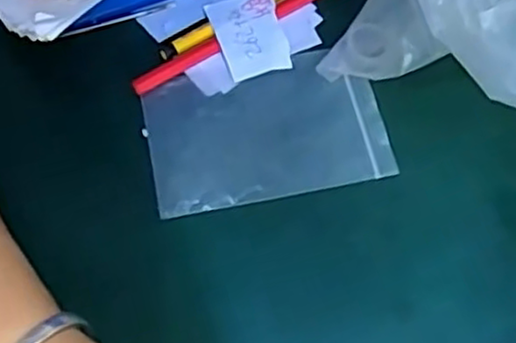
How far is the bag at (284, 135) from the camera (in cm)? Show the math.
Opposite edges: (148, 153), (378, 110)
True span ≈ 12.5 cm
Apparent span = √((378 − 148)² + (153 − 110)²) = 234 px
Focal length ≈ 690 px
Depth = focal length × true span / apparent span = 690 × 12.5 / 234 = 36.9 cm
